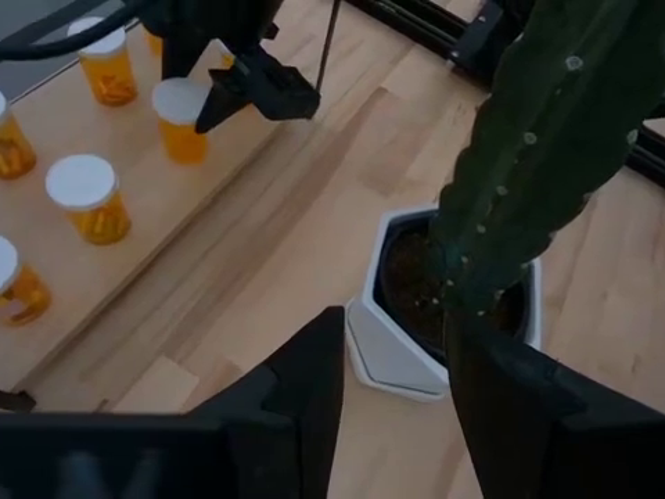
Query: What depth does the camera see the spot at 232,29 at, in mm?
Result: around 316 millimeters
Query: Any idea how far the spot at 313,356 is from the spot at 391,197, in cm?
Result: around 44.8 centimeters
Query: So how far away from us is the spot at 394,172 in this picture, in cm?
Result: around 53.0 centimeters
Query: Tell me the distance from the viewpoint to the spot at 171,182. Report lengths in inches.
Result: around 16.6 inches
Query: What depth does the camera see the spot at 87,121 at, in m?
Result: around 0.435 meters
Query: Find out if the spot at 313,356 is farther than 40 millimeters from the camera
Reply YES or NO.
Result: YES
